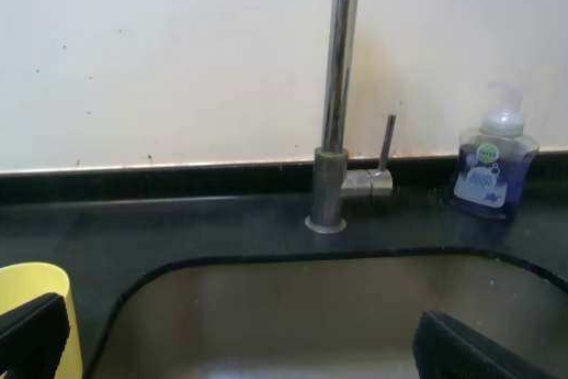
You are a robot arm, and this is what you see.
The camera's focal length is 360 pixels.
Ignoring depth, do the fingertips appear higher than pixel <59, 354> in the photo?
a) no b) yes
b
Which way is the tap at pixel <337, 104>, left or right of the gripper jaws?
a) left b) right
b
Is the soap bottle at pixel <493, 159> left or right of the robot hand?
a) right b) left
a
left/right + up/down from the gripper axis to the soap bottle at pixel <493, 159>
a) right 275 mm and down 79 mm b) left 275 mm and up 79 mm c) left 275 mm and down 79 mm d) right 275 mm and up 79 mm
a
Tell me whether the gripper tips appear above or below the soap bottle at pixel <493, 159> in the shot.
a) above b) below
b
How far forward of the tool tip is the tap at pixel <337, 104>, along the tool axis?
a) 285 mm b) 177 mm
a
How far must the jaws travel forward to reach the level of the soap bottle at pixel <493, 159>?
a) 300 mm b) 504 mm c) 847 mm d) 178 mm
a
